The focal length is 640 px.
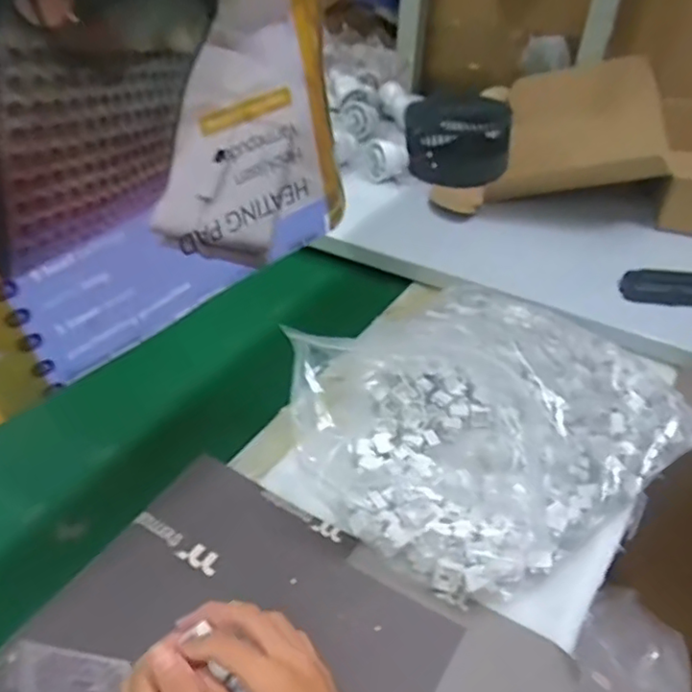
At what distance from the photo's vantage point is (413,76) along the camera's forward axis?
128.6 centimetres

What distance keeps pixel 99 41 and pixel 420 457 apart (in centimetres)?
40.2

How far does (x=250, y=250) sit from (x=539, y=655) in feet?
1.176

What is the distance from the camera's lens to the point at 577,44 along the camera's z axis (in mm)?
1144

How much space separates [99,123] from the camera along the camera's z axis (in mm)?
322

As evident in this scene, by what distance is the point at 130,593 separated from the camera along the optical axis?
0.508 m

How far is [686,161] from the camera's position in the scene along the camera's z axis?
3.345ft

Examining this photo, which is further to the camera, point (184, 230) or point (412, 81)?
point (412, 81)

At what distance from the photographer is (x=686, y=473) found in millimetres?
944

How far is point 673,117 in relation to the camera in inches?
38.75

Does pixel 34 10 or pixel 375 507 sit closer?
pixel 34 10

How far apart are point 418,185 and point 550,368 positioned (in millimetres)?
442

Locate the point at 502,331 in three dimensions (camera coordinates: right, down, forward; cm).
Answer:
(17.1, -1.5, 69.1)

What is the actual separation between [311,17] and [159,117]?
0.129 metres

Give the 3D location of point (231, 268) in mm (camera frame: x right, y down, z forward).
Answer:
(-70, -47, 413)

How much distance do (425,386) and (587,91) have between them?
76.4 centimetres

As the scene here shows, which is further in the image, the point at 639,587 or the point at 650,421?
the point at 639,587

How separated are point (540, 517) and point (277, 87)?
1.195 feet

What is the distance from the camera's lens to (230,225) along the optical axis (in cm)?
40.5

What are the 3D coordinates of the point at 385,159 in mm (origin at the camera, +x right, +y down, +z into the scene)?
(61, -275, 985)

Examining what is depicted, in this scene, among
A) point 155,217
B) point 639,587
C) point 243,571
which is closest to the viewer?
point 155,217

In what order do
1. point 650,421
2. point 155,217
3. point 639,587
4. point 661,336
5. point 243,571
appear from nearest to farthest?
point 155,217 → point 243,571 → point 650,421 → point 661,336 → point 639,587

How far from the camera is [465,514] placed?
53.3 cm
